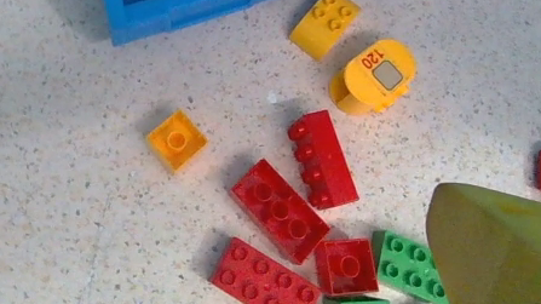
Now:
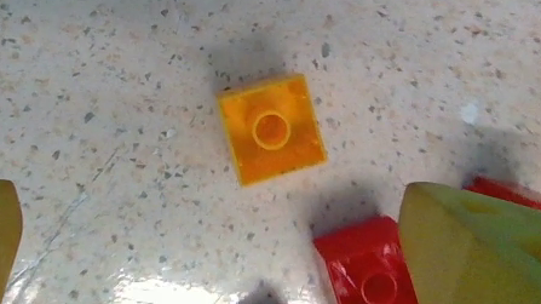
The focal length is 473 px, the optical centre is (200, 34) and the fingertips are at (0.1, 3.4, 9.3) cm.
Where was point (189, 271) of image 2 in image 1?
[174, 242]
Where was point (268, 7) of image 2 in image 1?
[154, 92]
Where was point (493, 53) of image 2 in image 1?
[268, 67]
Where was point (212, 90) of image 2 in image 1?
[144, 142]
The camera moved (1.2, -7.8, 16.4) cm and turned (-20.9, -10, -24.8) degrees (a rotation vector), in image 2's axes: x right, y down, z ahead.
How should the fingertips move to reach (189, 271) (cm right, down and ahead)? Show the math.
Same point in image 1: (174, 242)
Lens distortion: small
Corrected for the turn = (174, 242) rotated by (20.9, 10, 24.8) degrees = (211, 51)
Parallax in y = 51 - 271 = -220 px
Pixels from centre = 51 - 34 = 17 px
Depth = (focal length * move down - pixels from centre * move ahead) / parallax = (473 * (-7.8) - 17 * 16.4) / (-220) = (-3689.4 - 278.8) / (-220) = -3968.2 / (-220) = 18.0 cm
Right of the camera = (x - centre x) * depth / focal length = (189 - 200) * 18.0 / 473 = -0.4 cm
Down from the camera = (y - centre y) * depth / focal length = (271 - 34) * 18.0 / 473 = 9.0 cm
From the fingertips = (right, down, depth) - fingertips = (-0.4, 9.0, 18.0) - (0.1, 3.4, 9.3) = (-0.5, 5.6, 8.7) cm
Between the fingers? no
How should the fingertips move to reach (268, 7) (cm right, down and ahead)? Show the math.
Same point in image 1: (154, 92)
Lens distortion: small
Corrected for the turn = (154, 92) rotated by (20.9, 10, 24.8) degrees = (252, -85)
Parallax in y = -85 - 7 = -92 px
Pixels from centre = -85 - 34 = -119 px
Depth = (focal length * move down - pixels from centre * move ahead) / parallax = (473 * (-7.8) - (-119) * 16.4) / (-92) = (-3689.4 - (-1951.6)) / (-92) = -1737.8 / (-92) = 18.9 cm
Right of the camera = (x - centre x) * depth / focal length = (268 - 200) * 18.9 / 473 = 2.7 cm
Down from the camera = (y - centre y) * depth / focal length = (7 - 34) * 18.9 / 473 = -1.1 cm
From the fingertips = (right, down, depth) - fingertips = (2.7, -1.1, 18.9) - (0.1, 3.4, 9.3) = (2.6, -4.5, 9.6) cm
Between the fingers? no
